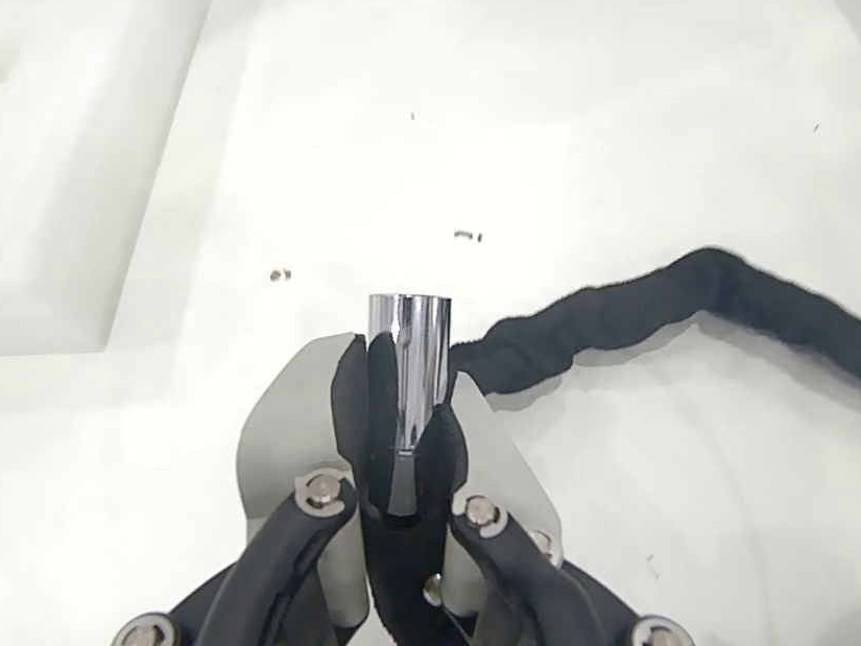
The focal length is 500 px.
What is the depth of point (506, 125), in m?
0.229
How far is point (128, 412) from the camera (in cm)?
19.1
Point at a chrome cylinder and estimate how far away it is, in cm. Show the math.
Position in the image: (407, 327)
Edges: (403, 516), (409, 296)
Size in the image = sqrt((409 - 403)^2 + (516 - 296)^2) = 220 px
True size: about 5.1 cm
Distance = focal length * true size / size in the image = 500 * 5.1 / 220 = 11.6 cm
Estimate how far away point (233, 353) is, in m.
0.197
